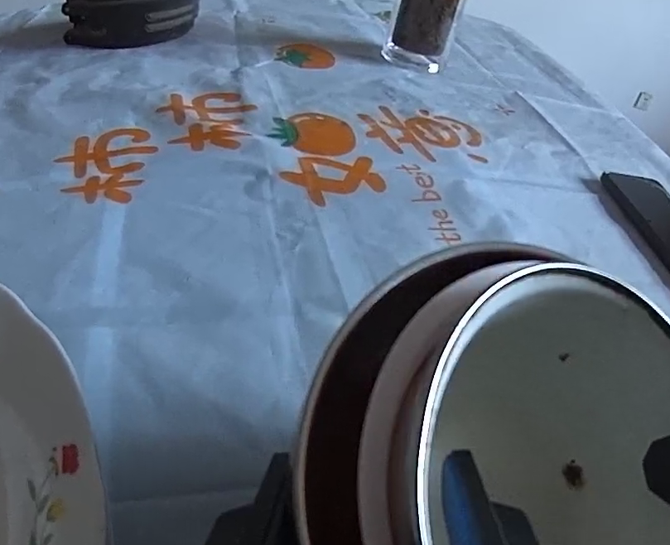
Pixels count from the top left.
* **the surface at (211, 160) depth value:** 28.2 centimeters
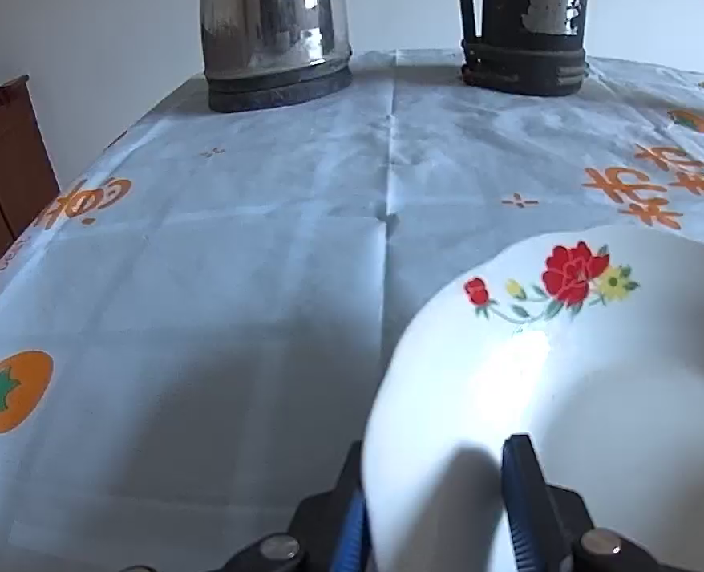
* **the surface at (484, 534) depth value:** 10.7 centimeters
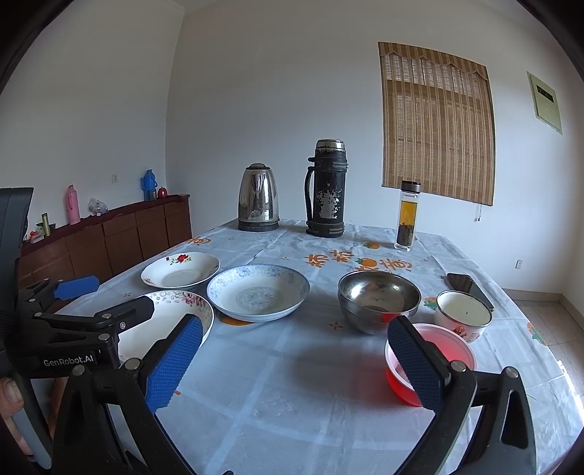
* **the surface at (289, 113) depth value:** 184.8 centimeters
